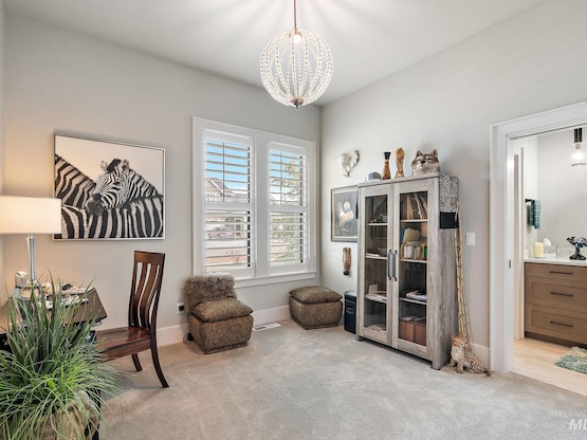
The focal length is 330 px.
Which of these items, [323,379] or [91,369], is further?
[323,379]

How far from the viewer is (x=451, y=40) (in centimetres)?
322

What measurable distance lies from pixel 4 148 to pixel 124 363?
213 centimetres

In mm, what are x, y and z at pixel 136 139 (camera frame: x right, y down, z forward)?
(-1616, -833, 3358)

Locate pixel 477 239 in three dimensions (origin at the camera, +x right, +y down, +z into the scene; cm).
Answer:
(171, 18, 308)

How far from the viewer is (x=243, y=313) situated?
336 centimetres

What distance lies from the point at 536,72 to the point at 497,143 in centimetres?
59

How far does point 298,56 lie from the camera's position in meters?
3.54

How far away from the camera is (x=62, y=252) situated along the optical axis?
2.94 metres

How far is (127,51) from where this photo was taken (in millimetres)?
3319

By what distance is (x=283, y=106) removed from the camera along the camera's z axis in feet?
14.6

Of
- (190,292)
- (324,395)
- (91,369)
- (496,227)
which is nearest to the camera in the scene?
(91,369)

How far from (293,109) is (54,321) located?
3.90 meters

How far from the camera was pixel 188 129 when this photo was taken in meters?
3.68

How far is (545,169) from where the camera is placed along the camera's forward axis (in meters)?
4.22

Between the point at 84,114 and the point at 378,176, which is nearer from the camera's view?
the point at 84,114

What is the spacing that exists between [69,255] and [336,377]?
8.64 feet

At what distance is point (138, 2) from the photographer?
2.61 m

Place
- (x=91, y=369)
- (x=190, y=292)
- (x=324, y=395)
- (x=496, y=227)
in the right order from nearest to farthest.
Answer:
(x=91, y=369) < (x=324, y=395) < (x=496, y=227) < (x=190, y=292)

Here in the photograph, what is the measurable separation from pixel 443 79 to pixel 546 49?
2.83 feet

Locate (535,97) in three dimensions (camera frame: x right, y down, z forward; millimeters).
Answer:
(1977, -997, 2733)

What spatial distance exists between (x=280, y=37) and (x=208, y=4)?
31.9 inches

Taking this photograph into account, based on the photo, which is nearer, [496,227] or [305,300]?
[496,227]
